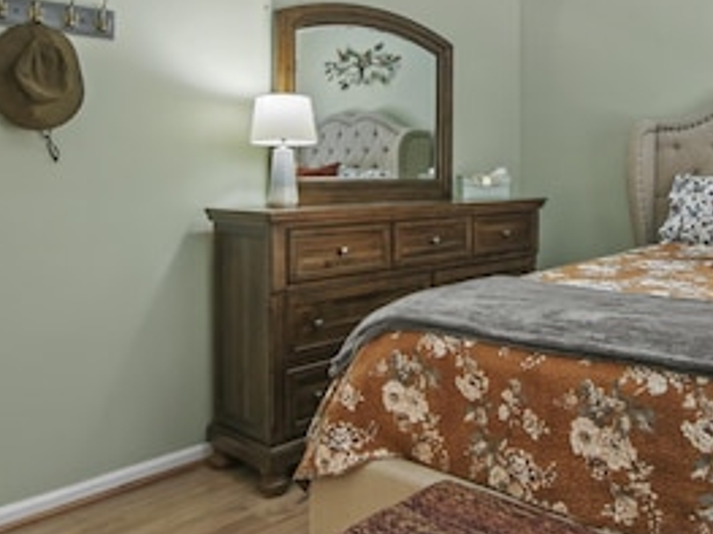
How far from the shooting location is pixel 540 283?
235 cm

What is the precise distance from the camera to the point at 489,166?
4.16m

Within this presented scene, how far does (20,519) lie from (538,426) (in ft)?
6.13

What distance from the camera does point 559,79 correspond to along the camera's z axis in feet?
13.4

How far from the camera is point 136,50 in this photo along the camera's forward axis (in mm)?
2807

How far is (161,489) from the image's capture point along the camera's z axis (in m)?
2.97

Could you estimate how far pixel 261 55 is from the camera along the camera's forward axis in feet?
10.2

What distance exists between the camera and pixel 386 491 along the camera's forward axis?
6.60ft

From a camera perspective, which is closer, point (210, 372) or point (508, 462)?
point (508, 462)

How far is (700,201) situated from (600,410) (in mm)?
1991

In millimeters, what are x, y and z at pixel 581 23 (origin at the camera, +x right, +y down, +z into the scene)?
(1316, -1429, 3937)

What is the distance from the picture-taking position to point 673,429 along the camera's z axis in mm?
1460

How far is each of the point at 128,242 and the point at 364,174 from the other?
1.10 m

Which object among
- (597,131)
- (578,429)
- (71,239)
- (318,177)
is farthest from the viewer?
(597,131)

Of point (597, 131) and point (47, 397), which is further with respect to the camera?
point (597, 131)

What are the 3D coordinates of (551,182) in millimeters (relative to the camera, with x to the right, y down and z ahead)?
(1187, -508, 4205)

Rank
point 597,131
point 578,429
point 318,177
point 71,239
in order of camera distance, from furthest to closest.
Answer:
point 597,131 → point 318,177 → point 71,239 → point 578,429

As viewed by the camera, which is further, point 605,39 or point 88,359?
point 605,39

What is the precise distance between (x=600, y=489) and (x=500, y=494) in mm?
270

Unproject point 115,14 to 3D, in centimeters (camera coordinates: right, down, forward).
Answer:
(-84, -92, 274)

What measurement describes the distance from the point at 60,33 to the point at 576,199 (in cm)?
274

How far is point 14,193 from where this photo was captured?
8.63 ft

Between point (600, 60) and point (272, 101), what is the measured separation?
2014 mm
